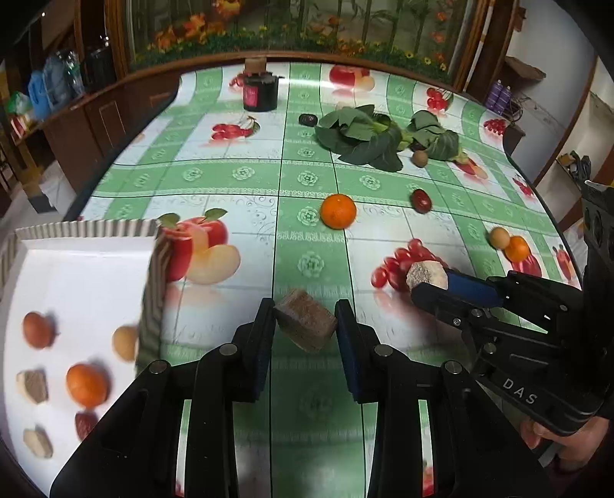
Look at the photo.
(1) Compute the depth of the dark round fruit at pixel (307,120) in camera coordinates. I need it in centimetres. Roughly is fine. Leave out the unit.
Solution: 30
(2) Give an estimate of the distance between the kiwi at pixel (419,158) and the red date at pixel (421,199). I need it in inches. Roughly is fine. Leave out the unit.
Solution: 4
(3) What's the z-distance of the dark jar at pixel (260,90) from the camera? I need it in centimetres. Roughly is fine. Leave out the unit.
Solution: 30
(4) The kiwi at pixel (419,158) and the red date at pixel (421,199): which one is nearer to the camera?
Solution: red date
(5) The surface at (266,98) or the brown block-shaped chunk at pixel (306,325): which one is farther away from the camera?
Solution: surface at (266,98)
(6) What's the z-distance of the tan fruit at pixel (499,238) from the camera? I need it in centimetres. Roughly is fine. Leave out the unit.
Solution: 20
